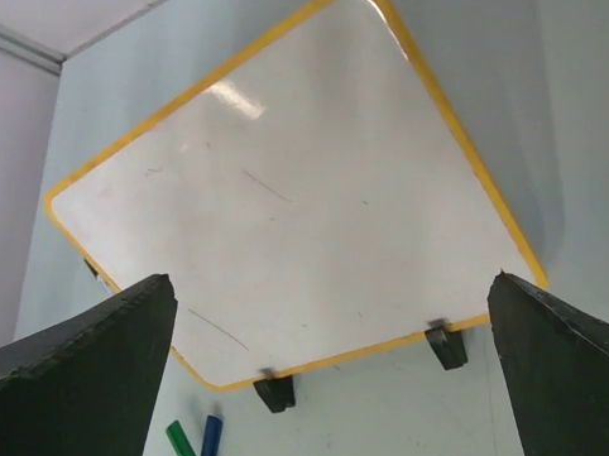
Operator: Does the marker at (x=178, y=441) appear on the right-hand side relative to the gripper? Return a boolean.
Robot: False
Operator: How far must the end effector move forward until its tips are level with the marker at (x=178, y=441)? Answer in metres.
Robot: Roughly 0.070 metres.
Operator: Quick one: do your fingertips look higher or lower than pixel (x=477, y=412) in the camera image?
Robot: Higher.
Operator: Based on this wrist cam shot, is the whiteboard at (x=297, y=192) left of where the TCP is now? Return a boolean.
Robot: True
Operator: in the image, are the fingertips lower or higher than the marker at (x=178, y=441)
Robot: Higher.
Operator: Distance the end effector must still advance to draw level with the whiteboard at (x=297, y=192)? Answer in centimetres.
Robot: Roughly 14.8 centimetres.
